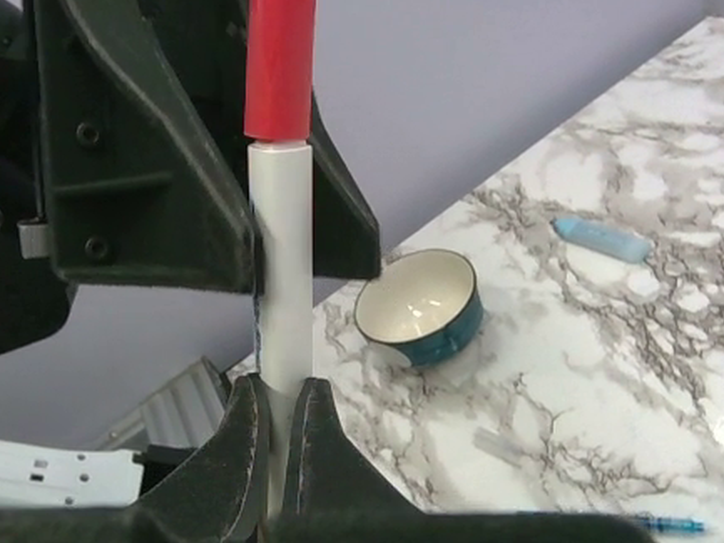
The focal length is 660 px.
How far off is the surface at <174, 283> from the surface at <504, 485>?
407 mm.
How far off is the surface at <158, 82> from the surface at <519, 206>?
607 mm.
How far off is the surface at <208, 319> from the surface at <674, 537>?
506 mm.
